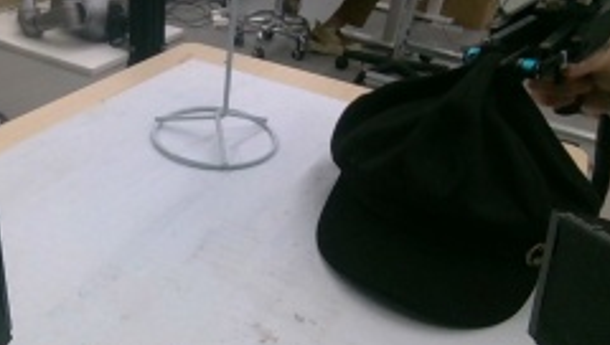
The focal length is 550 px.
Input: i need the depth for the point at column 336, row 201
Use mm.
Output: 502 mm
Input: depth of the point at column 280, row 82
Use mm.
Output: 777 mm
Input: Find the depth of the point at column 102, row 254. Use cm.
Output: 41.2 cm
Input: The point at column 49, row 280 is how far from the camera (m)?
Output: 0.379 m
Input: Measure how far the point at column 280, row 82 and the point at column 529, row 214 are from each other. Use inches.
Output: 16.8 in
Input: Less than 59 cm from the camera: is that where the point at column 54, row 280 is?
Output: Yes
